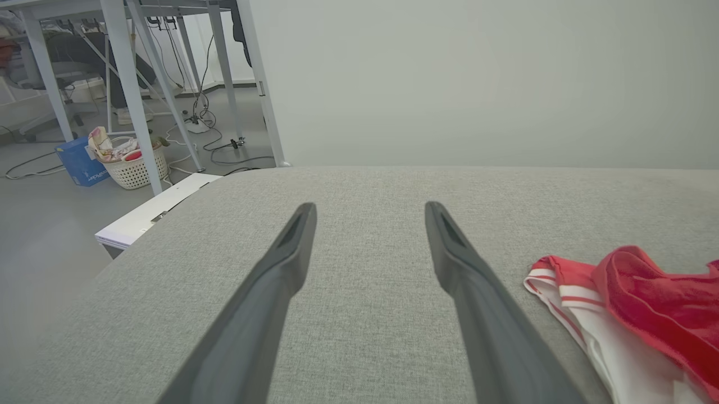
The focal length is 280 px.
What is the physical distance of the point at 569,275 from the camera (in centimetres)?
20.7

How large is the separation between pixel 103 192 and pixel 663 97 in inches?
80.30

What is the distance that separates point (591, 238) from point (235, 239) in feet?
1.246

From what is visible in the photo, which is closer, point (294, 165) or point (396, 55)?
point (396, 55)

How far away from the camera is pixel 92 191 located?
4.357 ft

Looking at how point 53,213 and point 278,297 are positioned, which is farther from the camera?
point 53,213

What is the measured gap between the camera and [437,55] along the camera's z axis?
55.1cm

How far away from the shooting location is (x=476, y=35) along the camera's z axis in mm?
519

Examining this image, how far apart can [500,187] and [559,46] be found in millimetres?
357

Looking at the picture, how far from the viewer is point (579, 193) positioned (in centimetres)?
33.9

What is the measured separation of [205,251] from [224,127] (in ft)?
5.892

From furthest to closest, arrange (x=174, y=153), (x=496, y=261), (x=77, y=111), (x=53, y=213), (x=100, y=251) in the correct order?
(x=77, y=111) → (x=174, y=153) → (x=53, y=213) → (x=100, y=251) → (x=496, y=261)

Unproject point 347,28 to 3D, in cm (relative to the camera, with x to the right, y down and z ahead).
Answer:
(-2.3, -33.4, 55.3)

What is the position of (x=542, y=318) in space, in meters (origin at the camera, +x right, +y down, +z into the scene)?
(0.141, 0.097, 0.205)

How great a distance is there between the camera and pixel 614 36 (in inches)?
18.73

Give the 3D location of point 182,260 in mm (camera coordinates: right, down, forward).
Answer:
(-194, 74, 297)

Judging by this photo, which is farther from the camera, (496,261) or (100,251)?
(100,251)

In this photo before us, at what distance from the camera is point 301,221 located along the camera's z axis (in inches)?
3.69

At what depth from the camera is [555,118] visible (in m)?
0.575

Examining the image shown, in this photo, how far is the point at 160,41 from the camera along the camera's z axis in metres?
2.064

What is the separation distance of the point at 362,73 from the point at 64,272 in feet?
3.817

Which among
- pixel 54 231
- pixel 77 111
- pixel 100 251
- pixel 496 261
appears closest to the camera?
pixel 496 261

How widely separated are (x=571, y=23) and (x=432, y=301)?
1.881 feet
